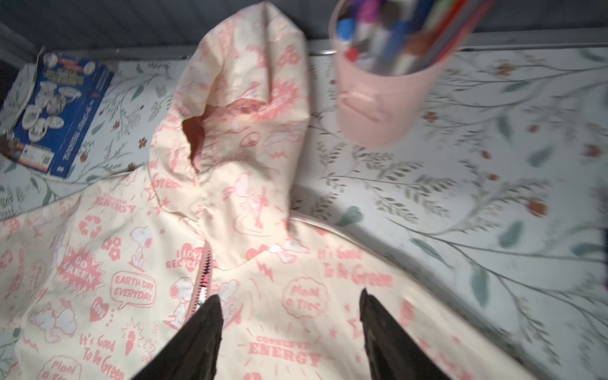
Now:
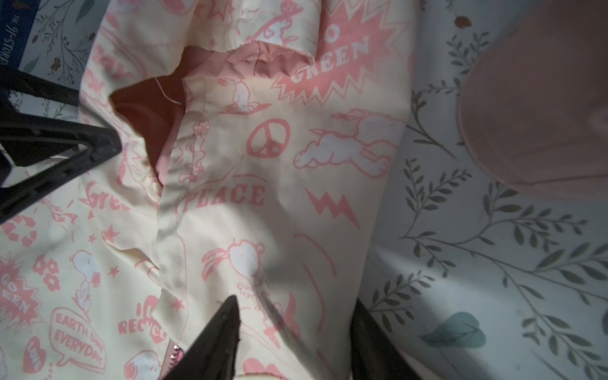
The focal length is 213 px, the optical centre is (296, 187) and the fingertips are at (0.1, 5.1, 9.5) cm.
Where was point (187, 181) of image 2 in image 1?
[211, 162]
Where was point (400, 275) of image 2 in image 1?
[322, 196]
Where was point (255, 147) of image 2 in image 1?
[244, 144]
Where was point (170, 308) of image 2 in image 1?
[207, 218]
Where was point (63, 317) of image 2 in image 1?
[121, 277]
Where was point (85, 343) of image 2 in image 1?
[137, 291]
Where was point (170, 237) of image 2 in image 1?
[206, 183]
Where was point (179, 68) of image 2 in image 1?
[203, 114]
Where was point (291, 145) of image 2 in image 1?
[260, 139]
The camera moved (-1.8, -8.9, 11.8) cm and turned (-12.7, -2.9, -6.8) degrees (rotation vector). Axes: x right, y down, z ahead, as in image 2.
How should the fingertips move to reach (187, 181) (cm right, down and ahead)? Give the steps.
Match in image 1: (211, 162)
Lens distortion: small
With the camera's turn undone = (211, 162) rotated by (12.7, 2.9, 6.8) degrees = (225, 103)
Shift in y = 103 − 181 = -78 px
Pixels from centre = 103 − 187 = -84 px
Depth = (focal length × move down − pixels from centre × move ahead) / shift = (213 × (-8.9) − (-84) × 11.8) / (-78) = (-1895.7 − (-991.2)) / (-78) = -904.5 / (-78) = 11.6 cm
Right of the camera = (x − centre x) × depth / focal length = (187 − 296) × 11.6 / 213 = -5.9 cm
Down from the camera = (y − centre y) × depth / focal length = (181 − 187) × 11.6 / 213 = -0.3 cm
From the fingertips = (right, down, depth) − fingertips = (-5.9, -0.3, 11.6) − (0.1, 5.1, 9.5) = (-6.0, -5.4, 2.1) cm
Between the fingers? no
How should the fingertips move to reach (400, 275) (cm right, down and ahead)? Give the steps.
Match in image 1: (322, 196)
Lens distortion: small
With the camera's turn undone = (322, 196) rotated by (12.7, 2.9, 6.8) degrees = (335, 152)
Shift in y = 152 − 275 = -123 px
Pixels from centre = 152 − 187 = -35 px
Depth = (focal length × move down − pixels from centre × move ahead) / shift = (213 × (-8.9) − (-35) × 11.8) / (-123) = (-1895.7 − (-413)) / (-123) = -1482.7 / (-123) = 12.1 cm
Right of the camera ≈ 5.9 cm
Down from the camera ≈ 4.6 cm
From the fingertips = (right, down, depth) − fingertips = (5.9, 4.6, 12.1) − (0.1, 5.1, 9.5) = (5.8, -0.5, 2.6) cm
Between the fingers? no
